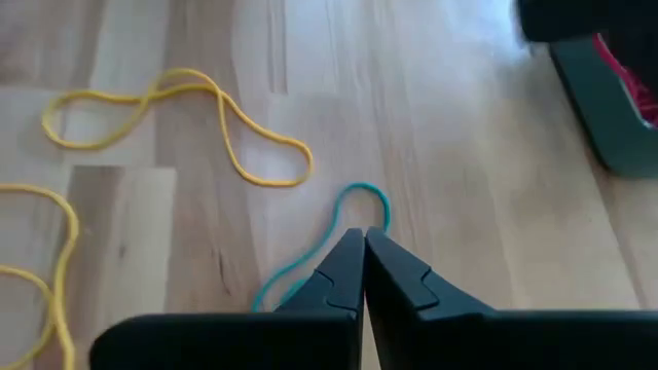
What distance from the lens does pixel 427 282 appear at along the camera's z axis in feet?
0.22

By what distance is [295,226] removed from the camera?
16.7cm

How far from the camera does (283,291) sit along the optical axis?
155mm

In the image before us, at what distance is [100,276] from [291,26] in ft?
0.56

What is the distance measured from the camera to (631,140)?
0.662ft

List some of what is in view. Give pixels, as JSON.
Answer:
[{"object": "teal band", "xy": [360, 195]}]

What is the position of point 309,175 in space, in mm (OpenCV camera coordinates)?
(-14, -5, 178)

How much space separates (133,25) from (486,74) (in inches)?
8.96

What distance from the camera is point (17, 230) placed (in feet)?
0.45

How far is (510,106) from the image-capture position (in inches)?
9.15

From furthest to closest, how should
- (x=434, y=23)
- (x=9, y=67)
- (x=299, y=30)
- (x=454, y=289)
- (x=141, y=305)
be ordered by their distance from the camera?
(x=434, y=23)
(x=299, y=30)
(x=9, y=67)
(x=141, y=305)
(x=454, y=289)

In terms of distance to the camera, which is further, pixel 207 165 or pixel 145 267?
pixel 207 165

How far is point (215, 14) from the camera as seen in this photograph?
199 millimetres

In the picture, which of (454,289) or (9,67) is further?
(9,67)

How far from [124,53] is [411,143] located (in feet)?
0.55

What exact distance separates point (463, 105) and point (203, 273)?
18.7 cm

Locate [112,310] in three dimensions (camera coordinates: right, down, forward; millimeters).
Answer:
(-92, 52, 136)

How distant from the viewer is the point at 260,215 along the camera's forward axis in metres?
0.16
